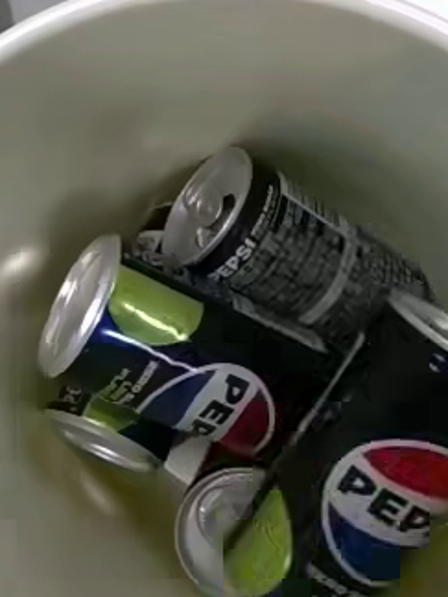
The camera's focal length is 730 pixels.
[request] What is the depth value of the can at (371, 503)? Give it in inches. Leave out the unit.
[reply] 8.4
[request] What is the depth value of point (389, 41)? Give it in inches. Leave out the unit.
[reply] 6.8
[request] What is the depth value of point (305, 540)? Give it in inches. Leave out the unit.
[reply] 8.7
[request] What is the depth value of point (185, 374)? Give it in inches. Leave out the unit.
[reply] 9.5
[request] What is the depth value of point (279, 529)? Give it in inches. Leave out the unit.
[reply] 9.0
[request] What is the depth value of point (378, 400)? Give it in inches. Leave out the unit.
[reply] 8.3
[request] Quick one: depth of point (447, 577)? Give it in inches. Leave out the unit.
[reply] 9.2
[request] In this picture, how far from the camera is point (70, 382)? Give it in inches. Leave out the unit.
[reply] 9.4
